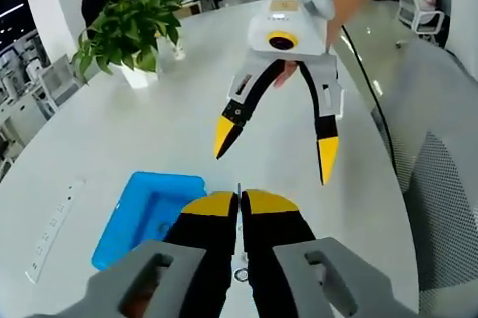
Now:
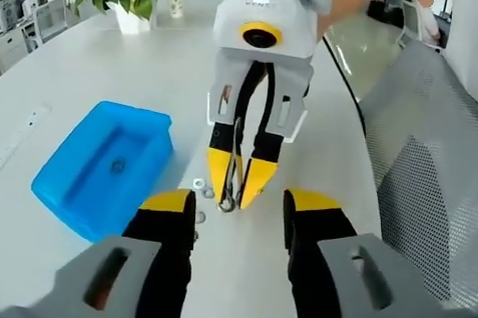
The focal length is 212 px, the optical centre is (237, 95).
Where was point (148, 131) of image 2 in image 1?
[185, 190]
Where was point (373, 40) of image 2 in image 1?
[374, 19]
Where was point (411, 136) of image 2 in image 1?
[428, 133]
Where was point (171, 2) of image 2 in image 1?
[172, 46]
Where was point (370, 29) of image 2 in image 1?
[369, 10]
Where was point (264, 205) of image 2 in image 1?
hidden
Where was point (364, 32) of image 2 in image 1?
[365, 15]
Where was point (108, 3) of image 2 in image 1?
[112, 64]
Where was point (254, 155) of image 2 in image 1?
moved
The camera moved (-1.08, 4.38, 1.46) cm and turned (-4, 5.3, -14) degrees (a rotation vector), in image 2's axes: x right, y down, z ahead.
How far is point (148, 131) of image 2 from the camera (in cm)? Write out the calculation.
Same point in image 1: (185, 190)
Lens distortion: too large to triangulate
Estimated depth ~ 25.5 cm
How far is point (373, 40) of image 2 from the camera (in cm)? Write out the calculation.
Same point in image 1: (374, 19)
Lens distortion: too large to triangulate
Estimated depth ~ 293.0 cm
